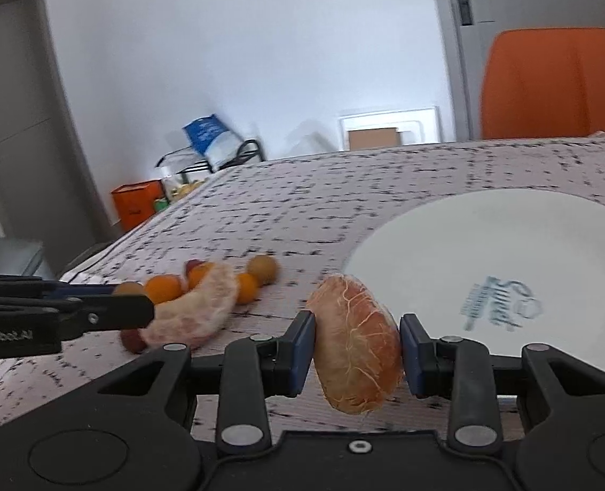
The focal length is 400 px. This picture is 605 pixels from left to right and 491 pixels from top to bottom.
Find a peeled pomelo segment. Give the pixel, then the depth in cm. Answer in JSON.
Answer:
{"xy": [357, 343], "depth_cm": 12.1}

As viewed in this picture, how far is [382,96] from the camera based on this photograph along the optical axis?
1695 millimetres

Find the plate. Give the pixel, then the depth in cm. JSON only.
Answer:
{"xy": [589, 247], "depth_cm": 22.1}

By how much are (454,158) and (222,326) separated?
34.5 centimetres

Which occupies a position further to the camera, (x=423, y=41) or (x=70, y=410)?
(x=423, y=41)

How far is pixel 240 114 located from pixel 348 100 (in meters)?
0.61

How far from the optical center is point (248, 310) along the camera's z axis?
0.31 m

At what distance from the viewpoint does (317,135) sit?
1.93 m

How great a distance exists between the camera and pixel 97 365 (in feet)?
0.94

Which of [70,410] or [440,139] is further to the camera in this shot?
[440,139]

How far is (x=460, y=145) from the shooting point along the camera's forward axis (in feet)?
1.67

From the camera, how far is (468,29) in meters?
1.37

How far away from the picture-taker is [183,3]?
1.80m

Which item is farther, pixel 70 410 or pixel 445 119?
pixel 445 119

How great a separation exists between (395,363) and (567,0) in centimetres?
175.0

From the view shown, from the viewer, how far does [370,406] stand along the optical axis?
119 millimetres

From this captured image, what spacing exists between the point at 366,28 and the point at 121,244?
150.4 cm

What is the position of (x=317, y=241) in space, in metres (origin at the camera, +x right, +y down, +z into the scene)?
(0.014, -0.004, 0.368)

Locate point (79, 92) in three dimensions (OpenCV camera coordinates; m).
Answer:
(-1.651, -1.060, 2.404)
